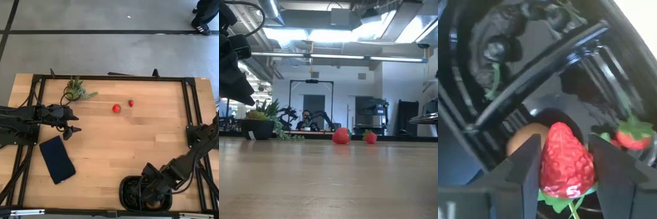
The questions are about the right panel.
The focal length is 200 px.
Looking at this photo, what's the depth of the point at x=479, y=89?
1: 18.5 cm
2: 6.7 cm
3: 11.1 cm
1
Where along the depth axis is the point at x=572, y=74, counting from the camera?
1: 17.0 cm
2: 36.3 cm
3: 3.7 cm
4: 8.0 cm
1
How distant is the point at x=479, y=89 from the point at x=560, y=21?
1: 5.4 cm
2: 3.1 cm
3: 9.4 cm
4: 16.2 cm
3
Find the distance between the point at x=560, y=21 and the camera.
1: 15.7 cm
2: 9.0 cm
1
